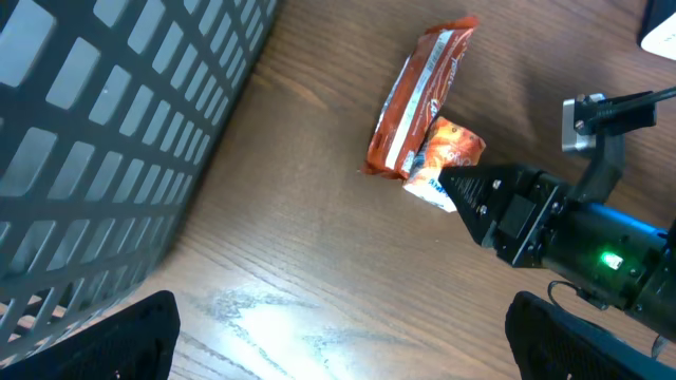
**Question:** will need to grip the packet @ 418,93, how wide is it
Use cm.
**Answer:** 4.7

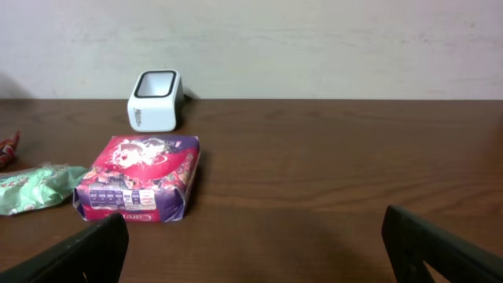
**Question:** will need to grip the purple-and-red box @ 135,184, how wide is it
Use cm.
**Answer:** 12.2

